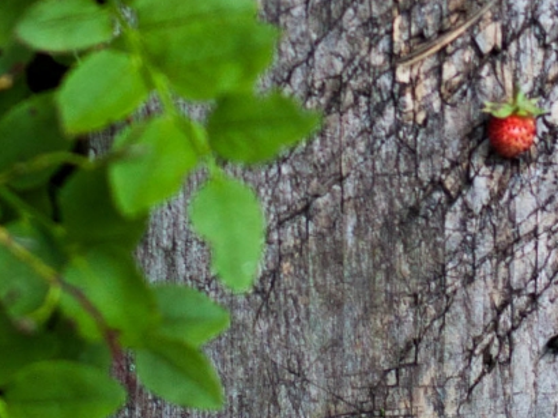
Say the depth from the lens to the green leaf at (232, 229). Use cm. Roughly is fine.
Roughly 23 cm.

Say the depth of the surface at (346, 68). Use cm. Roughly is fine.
Roughly 30 cm.

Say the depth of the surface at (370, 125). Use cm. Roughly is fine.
Roughly 30 cm.

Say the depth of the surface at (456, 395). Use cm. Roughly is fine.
Roughly 30 cm.

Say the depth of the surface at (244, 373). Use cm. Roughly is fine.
Roughly 30 cm.

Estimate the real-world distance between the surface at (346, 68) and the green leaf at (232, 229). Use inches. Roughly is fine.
Roughly 3 in.

